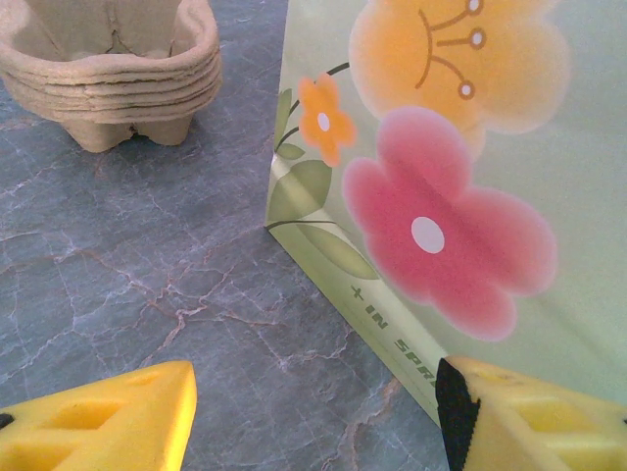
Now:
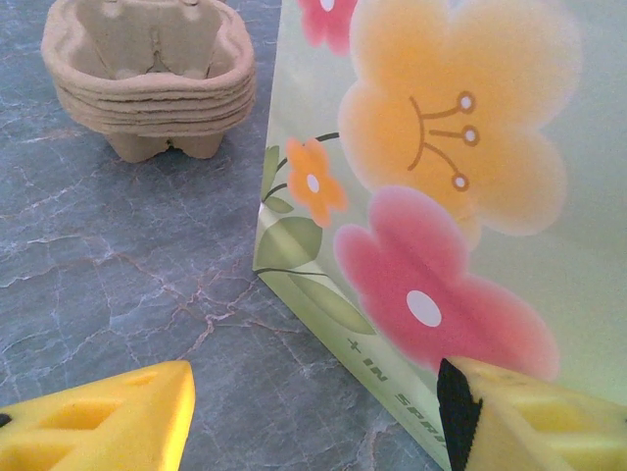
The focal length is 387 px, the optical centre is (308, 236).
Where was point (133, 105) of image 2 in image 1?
[85, 89]
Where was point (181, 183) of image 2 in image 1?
[149, 173]
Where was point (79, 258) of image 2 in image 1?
[39, 256]
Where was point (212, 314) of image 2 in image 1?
[183, 309]
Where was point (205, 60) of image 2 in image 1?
[167, 39]
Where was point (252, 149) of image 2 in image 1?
[223, 134]
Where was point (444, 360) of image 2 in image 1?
on the gripper
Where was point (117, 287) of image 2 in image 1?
[80, 285]
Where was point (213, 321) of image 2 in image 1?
[184, 316]
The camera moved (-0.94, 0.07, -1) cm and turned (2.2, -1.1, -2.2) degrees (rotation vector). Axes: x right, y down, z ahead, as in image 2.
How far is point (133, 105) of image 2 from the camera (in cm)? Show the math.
Same point in image 1: (85, 89)
Lens distortion: small
Corrected for the turn = (85, 89) rotated by (-2.2, 1.1, 2.2) degrees = (103, 99)
Parallax in x = 103 − 133 = -30 px
Pixels from centre = 103 − 308 = -205 px
Depth = (focal length × move right − pixels from centre × move ahead) / parallax = (387 × (-0.94) − (-205) × (-1)) / (-30) = (-363.78 − 205) / (-30) = -568.78 / (-30) = 19.0 cm
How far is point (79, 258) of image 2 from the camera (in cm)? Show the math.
Same point in image 1: (39, 256)
Lens distortion: small
Corrected for the turn = (39, 256) rotated by (-2.2, 1.1, 2.2) degrees = (48, 260)
Parallax in x = 48 − 79 = -31 px
Pixels from centre = 48 − 308 = -260 px
Depth = (focal length × move right − pixels from centre × move ahead) / parallax = (387 × (-0.94) − (-260) × (-1)) / (-31) = (-363.78 − 260) / (-31) = -623.78 / (-31) = 20.1 cm
